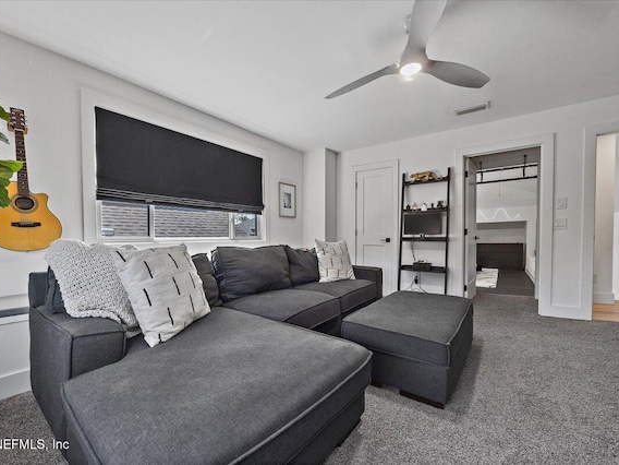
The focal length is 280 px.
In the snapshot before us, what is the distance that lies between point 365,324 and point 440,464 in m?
0.75

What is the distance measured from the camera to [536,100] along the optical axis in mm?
3172

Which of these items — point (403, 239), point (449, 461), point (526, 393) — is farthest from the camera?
point (403, 239)

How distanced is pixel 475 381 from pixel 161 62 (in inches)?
130

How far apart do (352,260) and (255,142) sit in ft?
8.00

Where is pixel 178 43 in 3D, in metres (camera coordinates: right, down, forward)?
(-0.96, -1.38, 2.01)

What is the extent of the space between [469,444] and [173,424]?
1.32 meters

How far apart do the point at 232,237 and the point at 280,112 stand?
1.63m

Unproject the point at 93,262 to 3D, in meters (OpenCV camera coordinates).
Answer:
(-1.13, 0.16, 1.42)

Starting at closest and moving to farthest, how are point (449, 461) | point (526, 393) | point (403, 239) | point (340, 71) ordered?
point (449, 461), point (526, 393), point (340, 71), point (403, 239)

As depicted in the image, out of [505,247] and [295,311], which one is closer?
[295,311]

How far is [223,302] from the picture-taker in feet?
7.37

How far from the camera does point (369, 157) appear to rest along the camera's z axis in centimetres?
467

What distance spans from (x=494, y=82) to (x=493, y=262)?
6.90 meters

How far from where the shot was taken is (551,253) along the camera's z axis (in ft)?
11.2

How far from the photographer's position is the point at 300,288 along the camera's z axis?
9.07 feet

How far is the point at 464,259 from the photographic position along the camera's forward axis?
3962mm

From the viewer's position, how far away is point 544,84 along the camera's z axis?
9.24 ft

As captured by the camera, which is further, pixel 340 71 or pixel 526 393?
pixel 340 71

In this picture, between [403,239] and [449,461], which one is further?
[403,239]

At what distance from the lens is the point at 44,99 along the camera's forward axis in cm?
198

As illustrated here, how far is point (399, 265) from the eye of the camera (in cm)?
428

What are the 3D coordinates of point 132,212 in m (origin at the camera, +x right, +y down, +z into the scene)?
(-1.71, -0.19, 2.62)
